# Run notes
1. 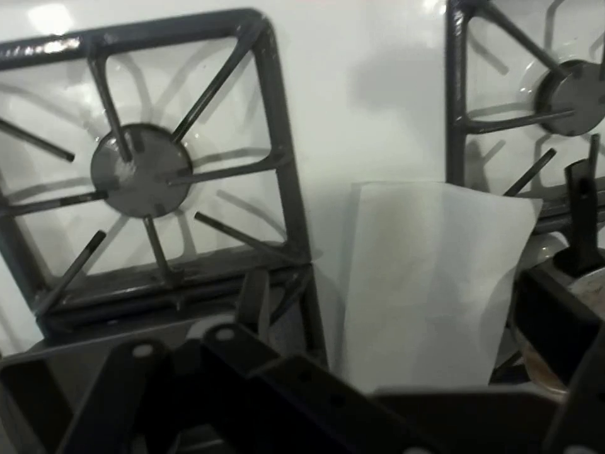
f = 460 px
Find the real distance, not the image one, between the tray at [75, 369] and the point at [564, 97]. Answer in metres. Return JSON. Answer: {"estimate_m": 0.517}
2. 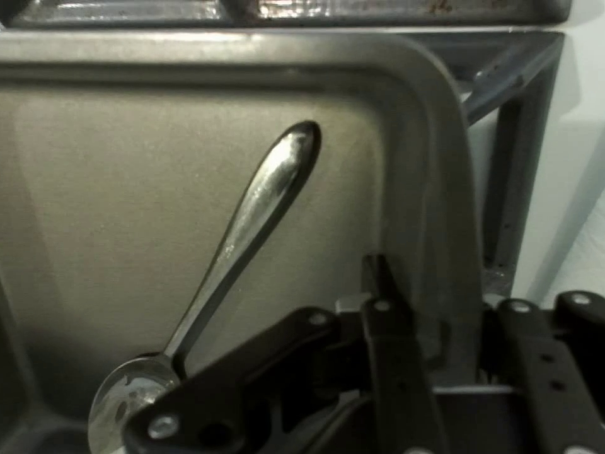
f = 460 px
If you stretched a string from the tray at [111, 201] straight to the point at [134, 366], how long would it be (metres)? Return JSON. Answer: {"estimate_m": 0.079}
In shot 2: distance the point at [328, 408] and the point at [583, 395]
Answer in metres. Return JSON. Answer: {"estimate_m": 0.062}
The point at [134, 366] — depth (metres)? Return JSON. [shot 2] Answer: {"estimate_m": 0.211}
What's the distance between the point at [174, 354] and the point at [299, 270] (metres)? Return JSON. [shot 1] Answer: {"estimate_m": 0.336}
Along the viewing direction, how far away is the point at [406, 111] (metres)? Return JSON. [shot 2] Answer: {"estimate_m": 0.119}
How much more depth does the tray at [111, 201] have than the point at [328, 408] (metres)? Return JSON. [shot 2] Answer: {"estimate_m": 0.061}
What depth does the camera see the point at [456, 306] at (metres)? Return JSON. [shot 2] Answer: {"estimate_m": 0.121}
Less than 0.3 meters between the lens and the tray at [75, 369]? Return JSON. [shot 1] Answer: {"estimate": false}
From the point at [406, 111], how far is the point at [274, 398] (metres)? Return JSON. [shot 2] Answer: {"estimate_m": 0.077}
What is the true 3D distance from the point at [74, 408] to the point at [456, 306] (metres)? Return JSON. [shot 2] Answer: {"estimate_m": 0.216}
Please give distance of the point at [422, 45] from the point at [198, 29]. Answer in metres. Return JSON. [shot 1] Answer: {"estimate_m": 0.183}
